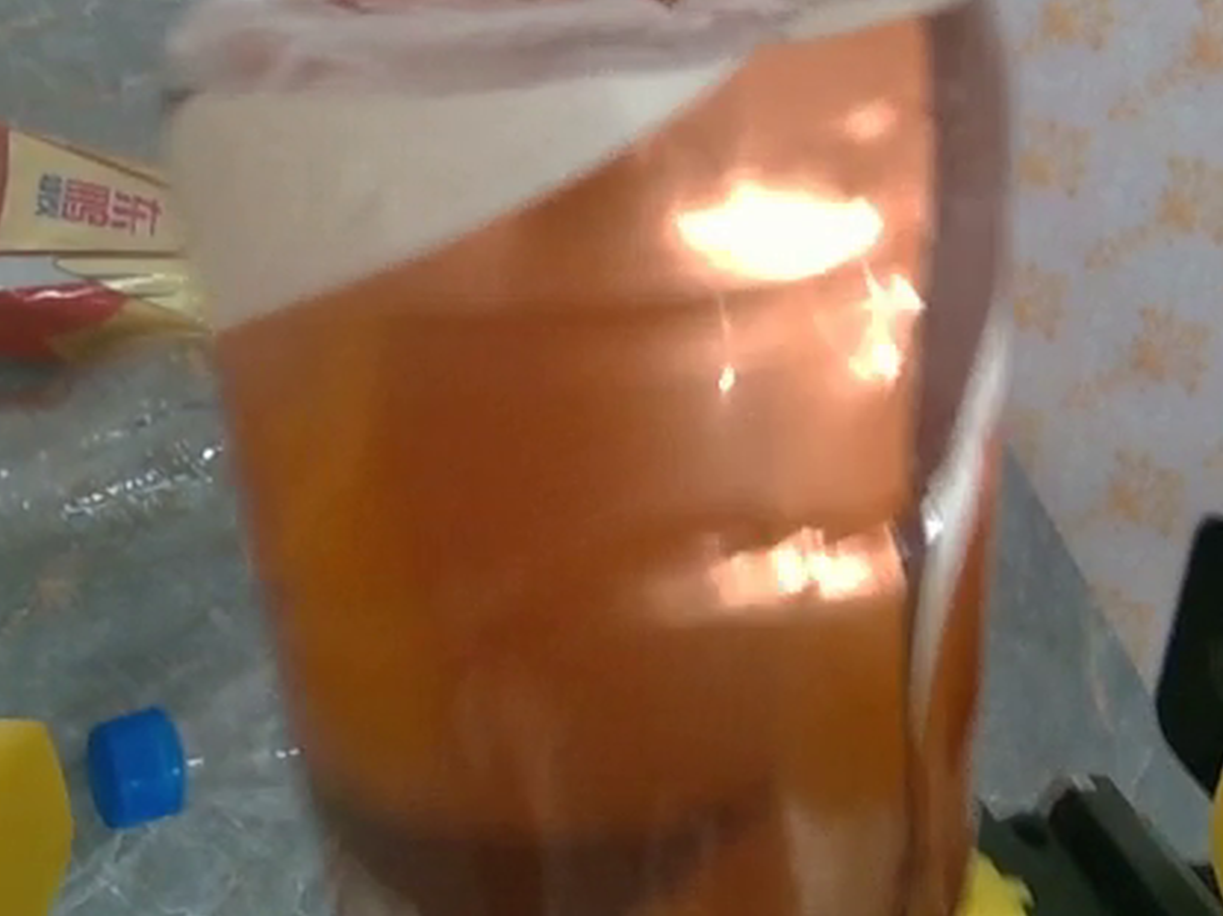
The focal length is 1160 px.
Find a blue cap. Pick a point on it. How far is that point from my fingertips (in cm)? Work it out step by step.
Where the fingertips would meet: pixel (637, 776), depth ≈ 9.4 cm
Blue cap: pixel (137, 755), depth ≈ 31.5 cm
Forward = object depth - fingertip depth = 31.5 - 9.4 = 22.1 cm
Right of the fingertips ≈ -13.4 cm
Down from the fingertips ≈ 7.7 cm
Straight-line distance = √(forward² + right² + down²) = √(22.1² + (-13.4)² + 7.7²) = 27.0 cm
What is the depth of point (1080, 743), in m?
0.635
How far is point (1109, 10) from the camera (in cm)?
70.4
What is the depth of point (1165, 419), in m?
0.713
